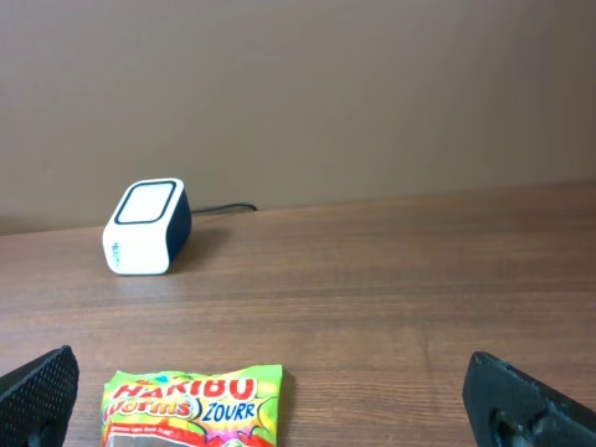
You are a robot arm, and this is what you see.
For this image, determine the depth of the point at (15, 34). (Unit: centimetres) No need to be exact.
Around 53 cm

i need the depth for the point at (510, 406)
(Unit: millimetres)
Around 80 mm

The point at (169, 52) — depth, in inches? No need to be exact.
Around 21 in

